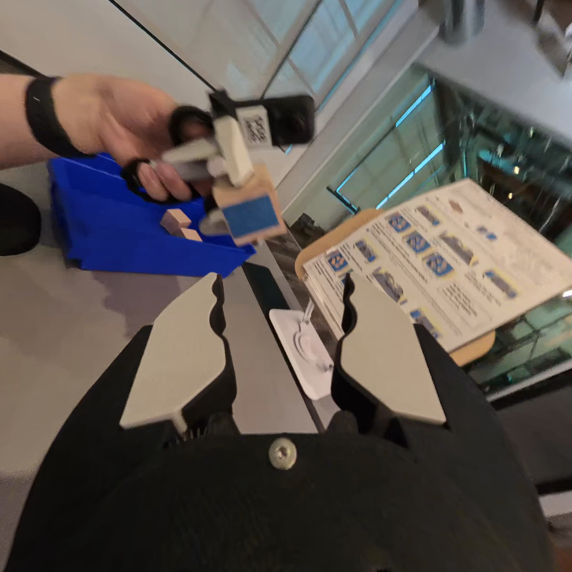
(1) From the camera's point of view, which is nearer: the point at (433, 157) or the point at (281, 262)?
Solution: The point at (281, 262)
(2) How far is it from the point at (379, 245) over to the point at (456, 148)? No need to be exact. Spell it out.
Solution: Five hundred eighty-one centimetres
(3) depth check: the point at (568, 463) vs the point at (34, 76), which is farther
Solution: The point at (34, 76)
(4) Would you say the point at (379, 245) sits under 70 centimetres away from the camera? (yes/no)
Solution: Yes
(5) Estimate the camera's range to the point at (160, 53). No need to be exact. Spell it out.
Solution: Two hundred four centimetres
